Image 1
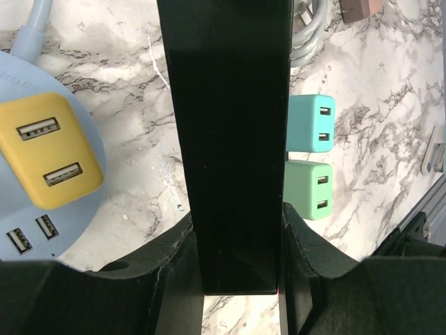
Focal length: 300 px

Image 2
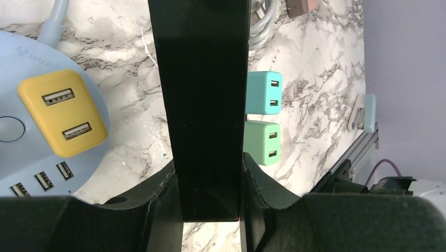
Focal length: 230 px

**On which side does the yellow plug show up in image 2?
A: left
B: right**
A

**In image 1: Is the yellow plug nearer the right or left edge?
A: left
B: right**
A

